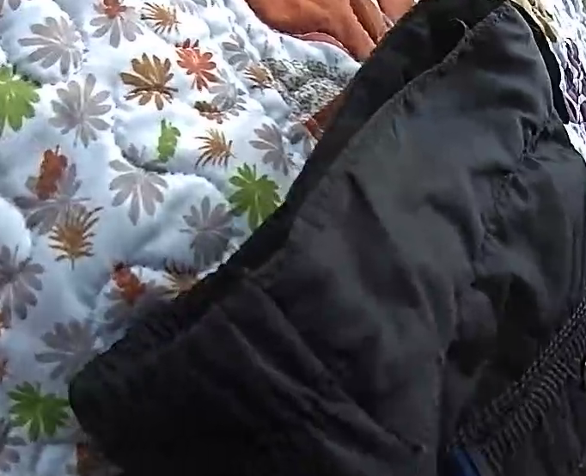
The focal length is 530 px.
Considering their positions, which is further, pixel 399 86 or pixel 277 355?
pixel 399 86

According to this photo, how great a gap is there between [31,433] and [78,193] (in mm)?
49

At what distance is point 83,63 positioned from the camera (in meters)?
0.10

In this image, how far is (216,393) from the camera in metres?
0.08

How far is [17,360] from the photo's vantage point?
3.51 inches

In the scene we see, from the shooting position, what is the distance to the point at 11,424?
0.09m

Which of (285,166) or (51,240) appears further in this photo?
(285,166)

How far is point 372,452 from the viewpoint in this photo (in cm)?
7.7

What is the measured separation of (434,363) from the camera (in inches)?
3.37

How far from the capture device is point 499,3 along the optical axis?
0.12 m

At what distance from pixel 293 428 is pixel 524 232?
0.231 feet

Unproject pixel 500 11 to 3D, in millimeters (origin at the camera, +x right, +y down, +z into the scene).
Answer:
(50, -58, 117)

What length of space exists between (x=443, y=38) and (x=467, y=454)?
0.307ft

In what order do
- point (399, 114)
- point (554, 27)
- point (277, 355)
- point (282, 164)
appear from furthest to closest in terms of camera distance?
point (554, 27) > point (282, 164) > point (399, 114) > point (277, 355)

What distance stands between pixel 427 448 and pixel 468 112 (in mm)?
69

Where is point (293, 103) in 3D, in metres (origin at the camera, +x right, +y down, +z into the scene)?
(0.000, -0.036, 0.138)

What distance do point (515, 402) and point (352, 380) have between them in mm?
62

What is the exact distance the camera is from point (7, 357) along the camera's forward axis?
3.48 inches

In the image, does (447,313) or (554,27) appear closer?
(447,313)

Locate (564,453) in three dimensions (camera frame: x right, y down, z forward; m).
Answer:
(0.081, 0.061, 0.132)

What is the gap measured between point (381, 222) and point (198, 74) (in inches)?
2.38

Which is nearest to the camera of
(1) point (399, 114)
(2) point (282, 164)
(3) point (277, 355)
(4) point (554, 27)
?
(3) point (277, 355)

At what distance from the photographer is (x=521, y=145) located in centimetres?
11.5
